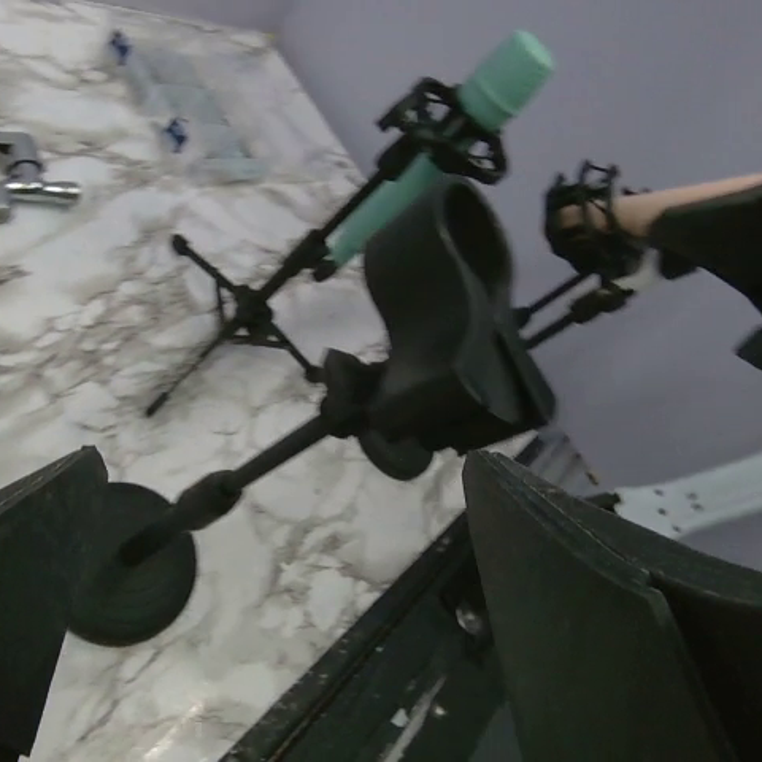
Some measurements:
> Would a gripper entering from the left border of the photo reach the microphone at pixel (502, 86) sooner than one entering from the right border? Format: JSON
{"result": "no"}
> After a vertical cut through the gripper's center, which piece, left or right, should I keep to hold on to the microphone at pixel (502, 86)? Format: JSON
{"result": "right"}
